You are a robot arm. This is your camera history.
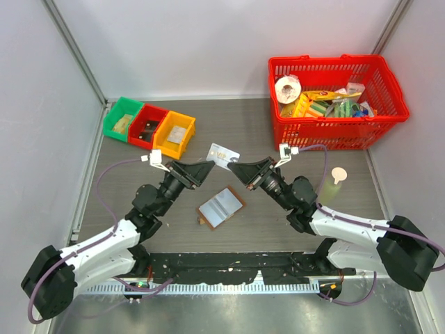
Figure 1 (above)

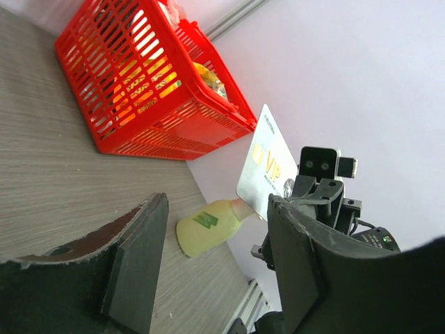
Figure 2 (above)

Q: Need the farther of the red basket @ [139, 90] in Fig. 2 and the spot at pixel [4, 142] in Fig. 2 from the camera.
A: The red basket @ [139, 90] in Fig. 2.
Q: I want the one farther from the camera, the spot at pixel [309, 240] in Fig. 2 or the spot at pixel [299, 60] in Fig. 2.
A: The spot at pixel [299, 60] in Fig. 2.
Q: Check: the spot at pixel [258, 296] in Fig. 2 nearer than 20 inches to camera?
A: No.
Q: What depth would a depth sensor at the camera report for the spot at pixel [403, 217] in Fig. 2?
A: 27.1 inches.
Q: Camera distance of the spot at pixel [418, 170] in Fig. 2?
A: 26.5 inches.
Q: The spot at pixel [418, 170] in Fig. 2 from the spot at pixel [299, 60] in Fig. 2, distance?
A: 16.6 inches.
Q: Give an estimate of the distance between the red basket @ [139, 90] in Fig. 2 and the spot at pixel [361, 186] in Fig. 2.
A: 23.5 inches.
